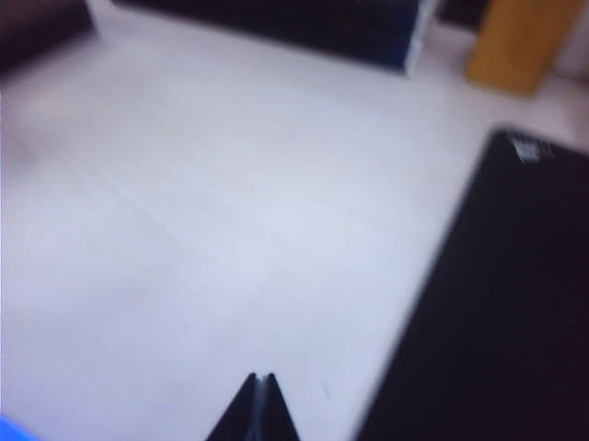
As for the spot at pixel (20, 130) and the spot at pixel (5, 231), the farther away is the spot at pixel (20, 130).
Depth comparison of the spot at pixel (370, 248) and the spot at pixel (285, 64): the farther is the spot at pixel (285, 64).
Checking the spot at pixel (288, 426) against the spot at pixel (362, 200), the farther from the camera turns out to be the spot at pixel (362, 200).
A straight line from the spot at pixel (370, 248) to the spot at pixel (167, 168) would be 13 cm long.
The distance from the camera to the spot at pixel (167, 168) is 25 cm.
